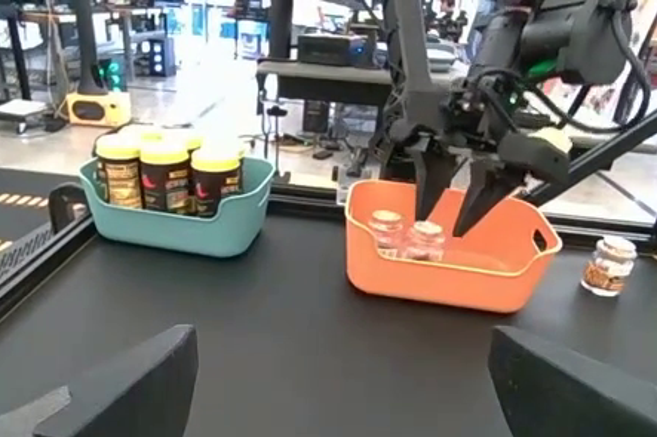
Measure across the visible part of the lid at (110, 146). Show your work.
Physical size ~ 4.6 cm
Edge pixels: (95, 146), (138, 146)
Apparent size = 138 - 95 = 43 px
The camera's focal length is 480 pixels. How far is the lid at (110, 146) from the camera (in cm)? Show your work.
Distance from the camera = focal length * physical size / apparent size = 480 * 4.6 / 43 = 51.3 cm
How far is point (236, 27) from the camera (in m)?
4.59
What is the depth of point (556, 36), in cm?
38.4
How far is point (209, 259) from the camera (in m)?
0.54
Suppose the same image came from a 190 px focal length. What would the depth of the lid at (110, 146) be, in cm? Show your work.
Distance from the camera = focal length * physical size / apparent size = 190 * 4.6 / 43 = 20.3 cm
